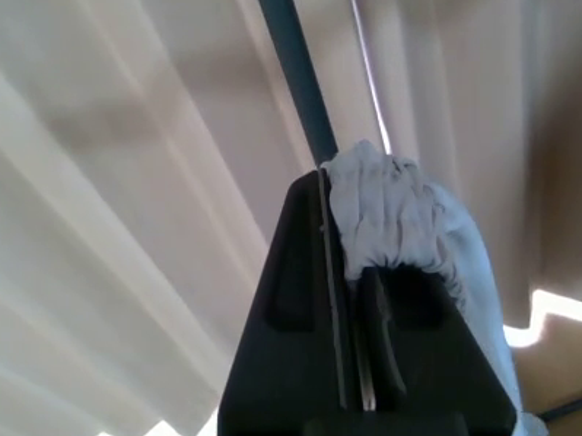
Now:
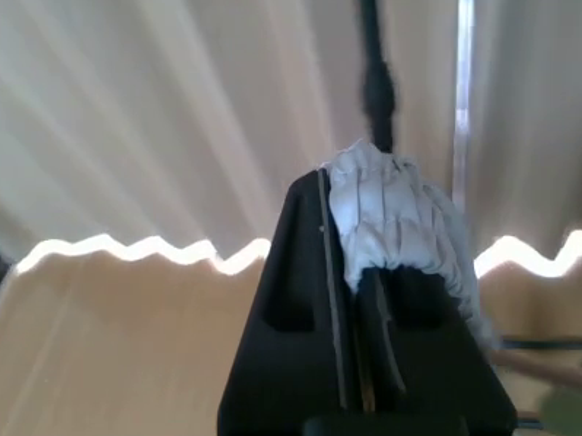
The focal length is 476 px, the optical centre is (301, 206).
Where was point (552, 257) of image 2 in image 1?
[524, 326]
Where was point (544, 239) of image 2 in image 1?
[510, 309]
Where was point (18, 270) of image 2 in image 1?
out of view
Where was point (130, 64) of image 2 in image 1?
[46, 263]
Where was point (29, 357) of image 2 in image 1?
out of view
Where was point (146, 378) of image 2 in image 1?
out of view
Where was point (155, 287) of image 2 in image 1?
out of view
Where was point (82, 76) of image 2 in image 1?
out of view
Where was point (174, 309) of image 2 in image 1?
out of view
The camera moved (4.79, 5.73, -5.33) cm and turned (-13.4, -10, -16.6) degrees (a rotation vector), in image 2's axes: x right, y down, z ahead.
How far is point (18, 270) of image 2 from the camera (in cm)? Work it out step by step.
Same point in image 1: out of view, so can't triangulate
Depth by eye ≈ 148.6 cm
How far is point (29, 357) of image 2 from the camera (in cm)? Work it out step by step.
Same point in image 1: out of view, so can't triangulate
Depth by eye ≈ 130.1 cm
